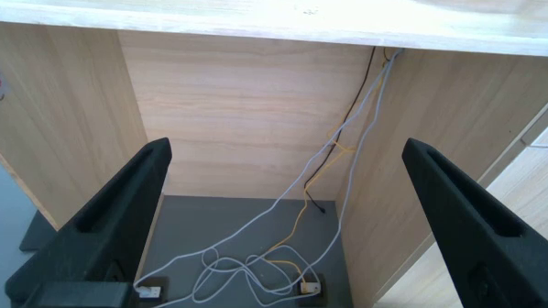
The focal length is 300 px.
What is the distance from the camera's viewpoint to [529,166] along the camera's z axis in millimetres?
464

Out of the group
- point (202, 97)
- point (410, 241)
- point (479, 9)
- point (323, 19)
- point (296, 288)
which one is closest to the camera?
point (323, 19)

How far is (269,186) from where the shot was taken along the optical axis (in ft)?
4.132

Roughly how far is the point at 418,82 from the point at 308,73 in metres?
0.302

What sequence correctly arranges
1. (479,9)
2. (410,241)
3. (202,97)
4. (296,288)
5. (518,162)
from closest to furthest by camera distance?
(479,9)
(518,162)
(410,241)
(202,97)
(296,288)

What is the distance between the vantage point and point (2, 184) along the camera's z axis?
4.076ft

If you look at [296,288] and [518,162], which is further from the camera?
[296,288]

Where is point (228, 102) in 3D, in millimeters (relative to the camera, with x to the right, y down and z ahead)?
(-141, -162, 971)

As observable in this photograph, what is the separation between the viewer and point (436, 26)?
33.4 cm

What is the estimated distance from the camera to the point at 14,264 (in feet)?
3.400

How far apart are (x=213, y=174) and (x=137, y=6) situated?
929 mm

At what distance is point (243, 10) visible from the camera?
325 mm

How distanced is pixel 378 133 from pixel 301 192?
18.32 inches

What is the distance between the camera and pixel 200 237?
1.176 m

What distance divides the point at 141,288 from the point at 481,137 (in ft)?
3.546

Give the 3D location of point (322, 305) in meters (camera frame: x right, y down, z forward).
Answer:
(0.168, 0.527, 1.067)

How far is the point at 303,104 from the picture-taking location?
3.215 ft

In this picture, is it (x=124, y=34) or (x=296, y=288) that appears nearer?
(x=124, y=34)

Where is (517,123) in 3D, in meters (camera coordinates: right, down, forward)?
(0.360, -0.045, 0.465)

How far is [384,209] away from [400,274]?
17.4 cm

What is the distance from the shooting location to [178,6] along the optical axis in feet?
1.055

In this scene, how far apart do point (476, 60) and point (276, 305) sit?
92.2 cm

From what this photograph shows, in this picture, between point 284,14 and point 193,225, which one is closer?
point 284,14
